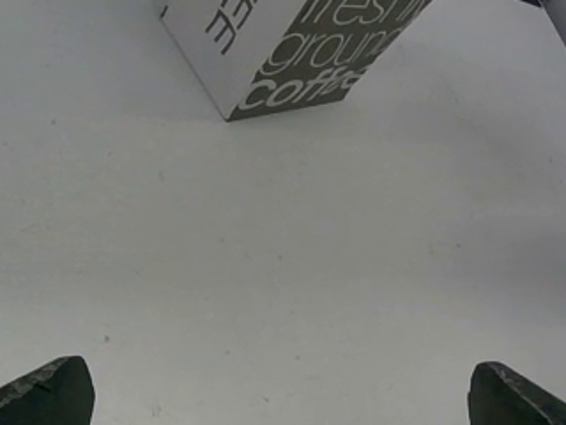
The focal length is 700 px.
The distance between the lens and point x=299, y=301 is forty-three centimetres.
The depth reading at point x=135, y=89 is forty-six centimetres.
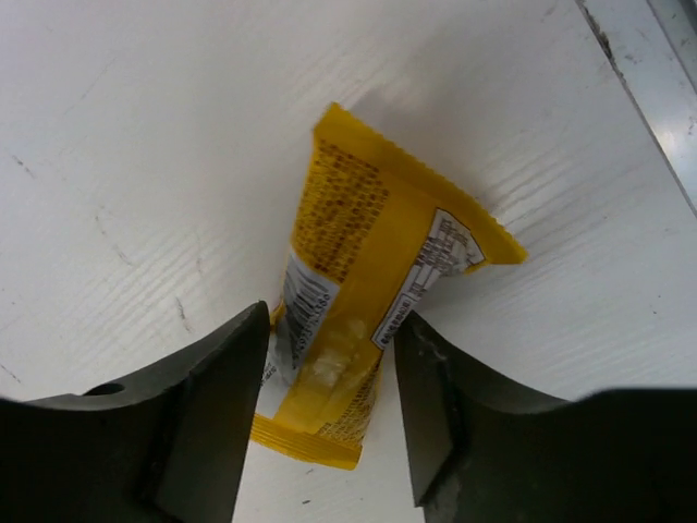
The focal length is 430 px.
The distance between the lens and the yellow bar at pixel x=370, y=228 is eleven centimetres.
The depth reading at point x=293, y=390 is fourteen centimetres.
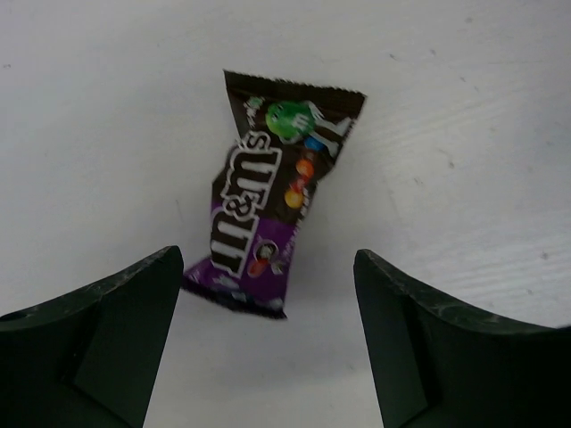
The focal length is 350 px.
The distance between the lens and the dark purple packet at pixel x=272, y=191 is sixteen centimetres.
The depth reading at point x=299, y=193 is sixteen centimetres.
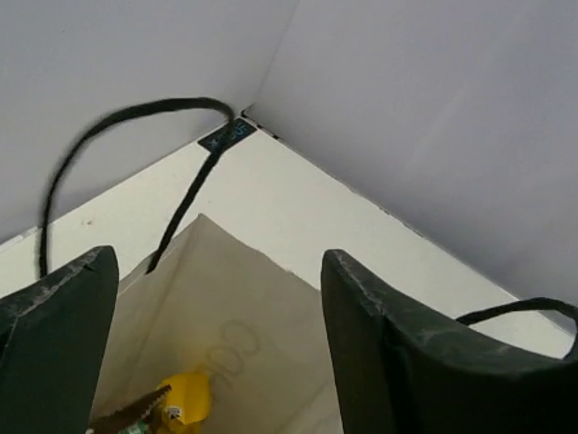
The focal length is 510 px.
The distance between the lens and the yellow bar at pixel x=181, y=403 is twenty-six centimetres.
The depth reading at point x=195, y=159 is sixty-two centimetres.
